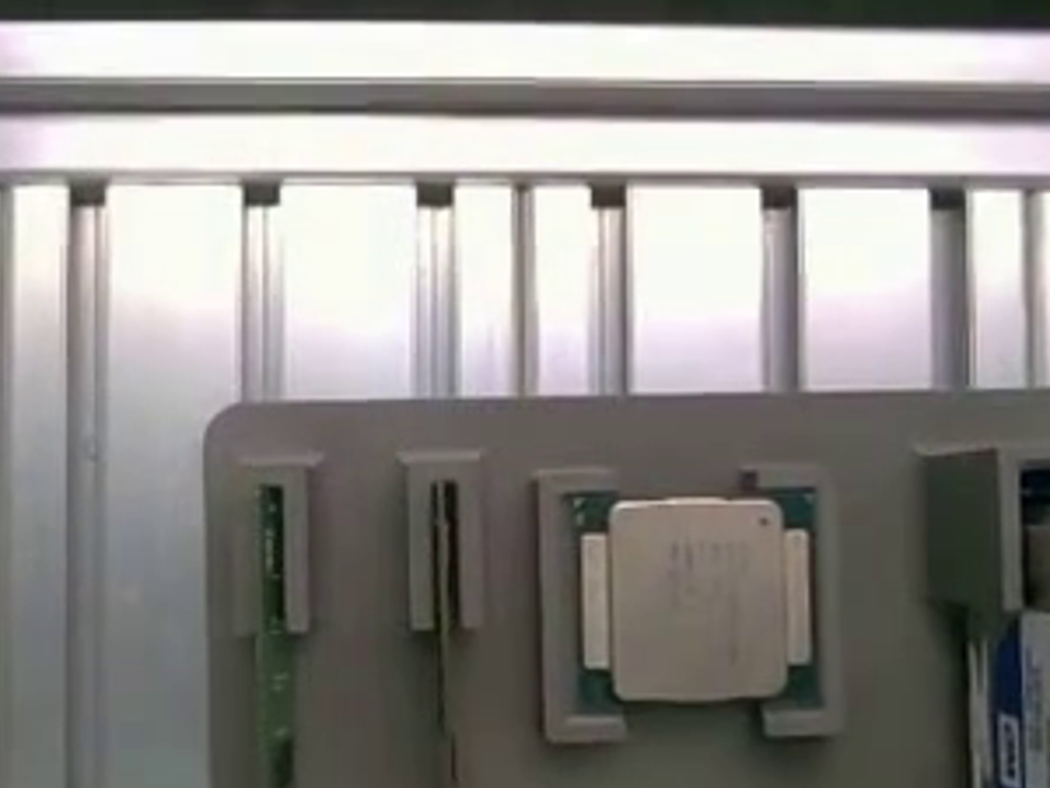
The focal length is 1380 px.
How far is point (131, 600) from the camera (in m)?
0.311
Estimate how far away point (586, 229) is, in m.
0.319
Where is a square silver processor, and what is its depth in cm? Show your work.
Location: (698, 583)
Edges: (699, 499), (699, 702)
Size in pixels = 702 − 499 = 203 px
Real size ≈ 4.3 cm
Depth = focal length × real size ÷ size in pixels = 1380 × 4.3 ÷ 203 = 29.2 cm
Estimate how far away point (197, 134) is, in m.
0.317
